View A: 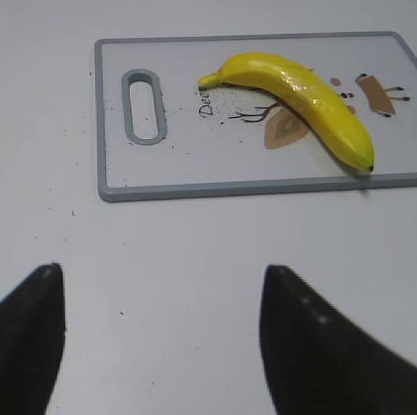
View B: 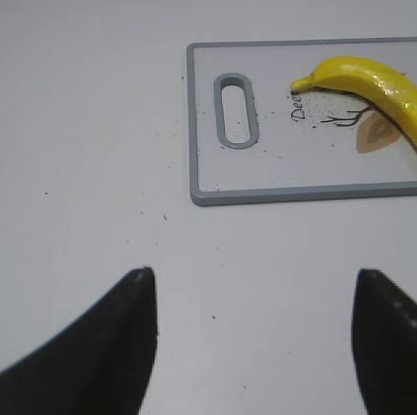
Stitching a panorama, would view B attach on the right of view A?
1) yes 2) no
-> 2
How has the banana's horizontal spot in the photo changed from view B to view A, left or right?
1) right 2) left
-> 2
